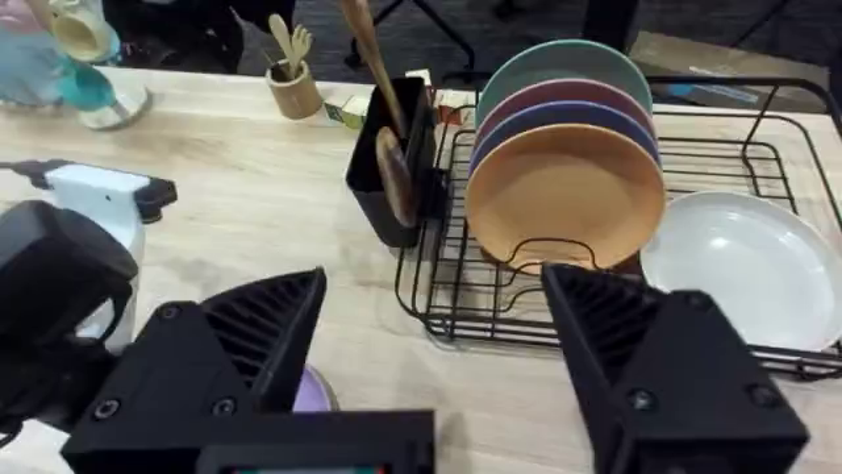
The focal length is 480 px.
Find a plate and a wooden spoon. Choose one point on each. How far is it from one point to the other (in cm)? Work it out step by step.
Plate: at (569, 183), depth ≈ 44.4 cm
Wooden spoon: at (370, 53), depth ≈ 48.8 cm
Gap in the image plane ≈ 23.3 cm
Depth gap = 48.8 - 44.4 = 4.4 cm
Distance = sqrt(gap in the image plane^2 + depth gap^2) = sqrt(23.3^2 + 4.4^2) = 23.7 cm
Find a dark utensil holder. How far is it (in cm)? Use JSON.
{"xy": [363, 156], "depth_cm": 46.7}
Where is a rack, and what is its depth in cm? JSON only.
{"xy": [475, 300], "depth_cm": 49.6}
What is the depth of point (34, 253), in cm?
25.0
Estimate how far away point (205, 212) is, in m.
0.598
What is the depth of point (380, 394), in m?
0.457
